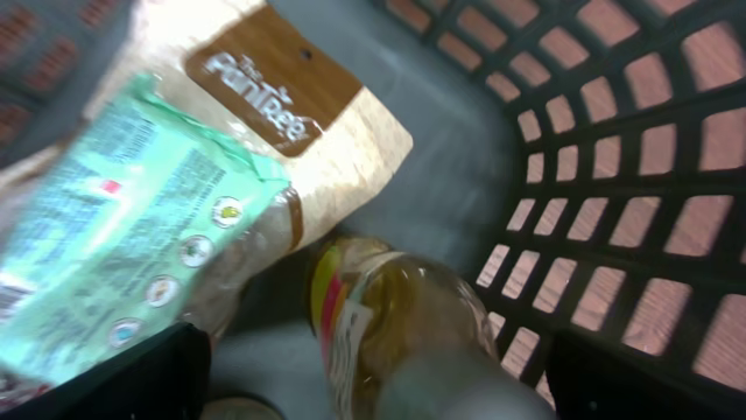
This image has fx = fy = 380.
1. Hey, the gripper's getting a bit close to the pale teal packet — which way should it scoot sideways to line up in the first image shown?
left
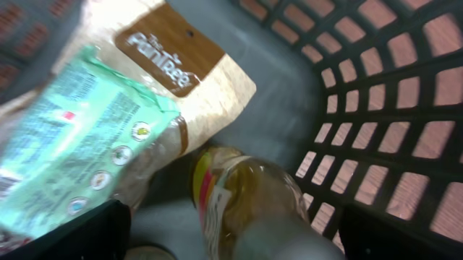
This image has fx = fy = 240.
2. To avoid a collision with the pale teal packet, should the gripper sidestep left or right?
right
